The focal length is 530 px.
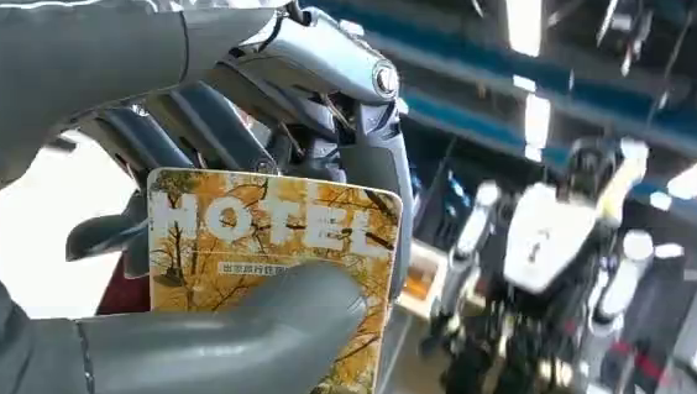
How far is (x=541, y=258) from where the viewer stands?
1795mm

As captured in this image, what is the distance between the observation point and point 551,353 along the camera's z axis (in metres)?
1.76

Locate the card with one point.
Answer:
(274, 222)

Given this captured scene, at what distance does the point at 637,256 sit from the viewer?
67.79 inches

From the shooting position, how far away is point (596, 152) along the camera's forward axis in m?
1.92

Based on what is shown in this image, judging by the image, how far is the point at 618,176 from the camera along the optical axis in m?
1.85

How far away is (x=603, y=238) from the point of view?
181.1 centimetres

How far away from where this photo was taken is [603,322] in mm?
1783
